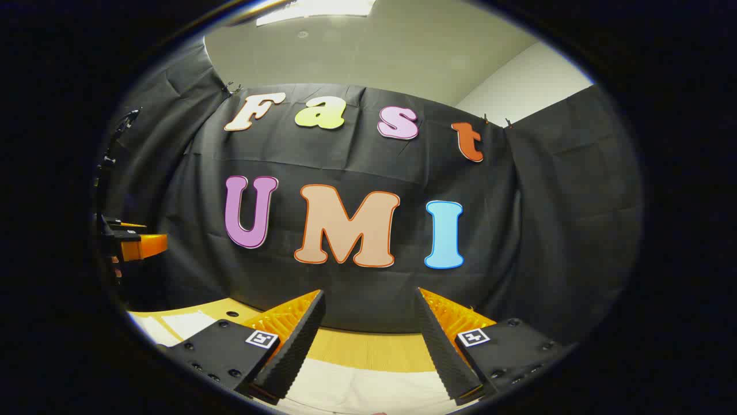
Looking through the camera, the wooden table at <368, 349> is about 48 centimeters away.
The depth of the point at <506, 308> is 64 centimeters.
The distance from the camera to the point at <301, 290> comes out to 61 centimeters.
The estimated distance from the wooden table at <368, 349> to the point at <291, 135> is 97 centimeters.
